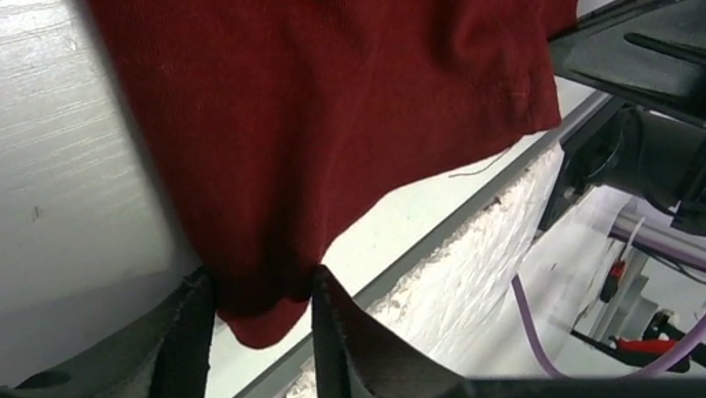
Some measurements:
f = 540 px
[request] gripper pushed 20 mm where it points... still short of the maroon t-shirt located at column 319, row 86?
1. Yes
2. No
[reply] 1
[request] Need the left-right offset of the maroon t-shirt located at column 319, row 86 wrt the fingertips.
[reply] right 1.7 cm
